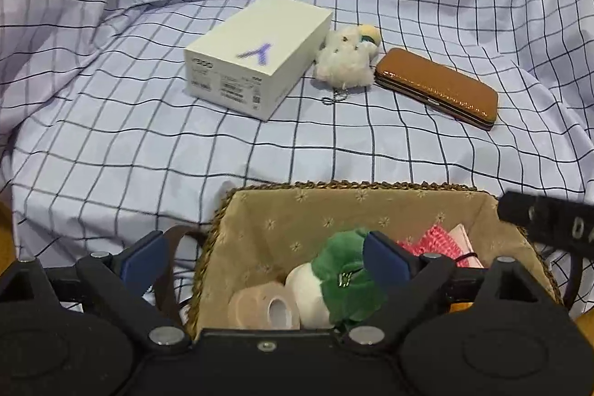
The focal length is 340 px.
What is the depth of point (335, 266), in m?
0.225
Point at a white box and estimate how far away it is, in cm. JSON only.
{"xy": [261, 57], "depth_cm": 29.6}
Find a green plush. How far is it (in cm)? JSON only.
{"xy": [349, 269], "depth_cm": 22.2}
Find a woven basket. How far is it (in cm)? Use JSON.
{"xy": [311, 210], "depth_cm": 25.7}
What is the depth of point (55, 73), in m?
0.337
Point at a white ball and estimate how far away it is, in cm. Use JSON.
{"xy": [304, 292], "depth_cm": 22.0}
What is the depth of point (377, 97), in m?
0.347
